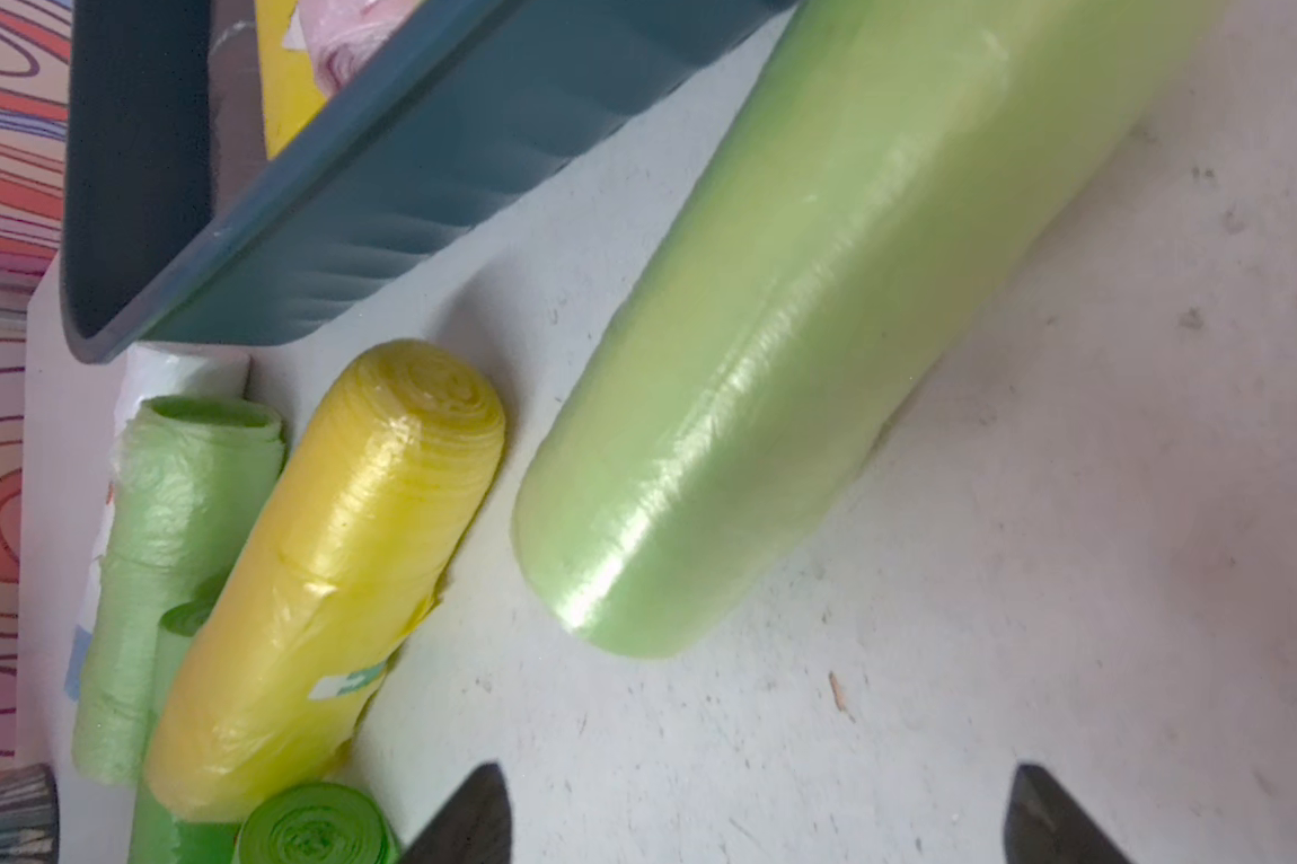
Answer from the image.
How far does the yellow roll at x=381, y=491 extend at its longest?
15.9cm, roughly.
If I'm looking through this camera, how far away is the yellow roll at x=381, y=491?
20.1cm.
